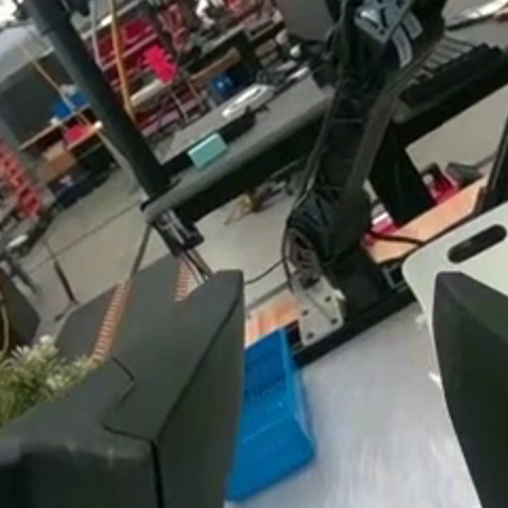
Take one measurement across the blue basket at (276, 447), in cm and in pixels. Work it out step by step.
Real span ≈ 14.1 cm
Edge pixels: (268, 486), (289, 344)
Span in pixels = √((289 - 268)² + (486 - 344)²) = 144 px
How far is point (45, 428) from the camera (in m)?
0.059
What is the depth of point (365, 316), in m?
0.731
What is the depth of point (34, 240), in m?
4.626
